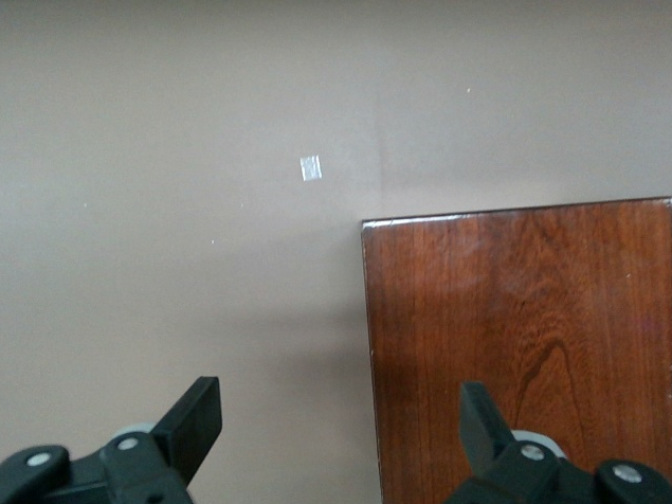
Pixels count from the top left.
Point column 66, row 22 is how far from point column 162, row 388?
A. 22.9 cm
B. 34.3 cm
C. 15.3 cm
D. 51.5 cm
D. 51.5 cm

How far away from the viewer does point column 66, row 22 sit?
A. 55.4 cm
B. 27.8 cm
A. 55.4 cm

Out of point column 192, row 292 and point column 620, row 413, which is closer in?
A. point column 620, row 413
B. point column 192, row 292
A. point column 620, row 413

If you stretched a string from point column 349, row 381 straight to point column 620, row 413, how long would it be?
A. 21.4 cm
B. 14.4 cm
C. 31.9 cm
C. 31.9 cm

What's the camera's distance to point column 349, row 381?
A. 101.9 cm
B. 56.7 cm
B. 56.7 cm

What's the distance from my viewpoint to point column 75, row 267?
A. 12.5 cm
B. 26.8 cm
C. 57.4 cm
C. 57.4 cm

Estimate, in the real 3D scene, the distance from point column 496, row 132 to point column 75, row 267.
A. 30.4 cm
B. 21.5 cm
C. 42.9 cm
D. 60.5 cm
D. 60.5 cm

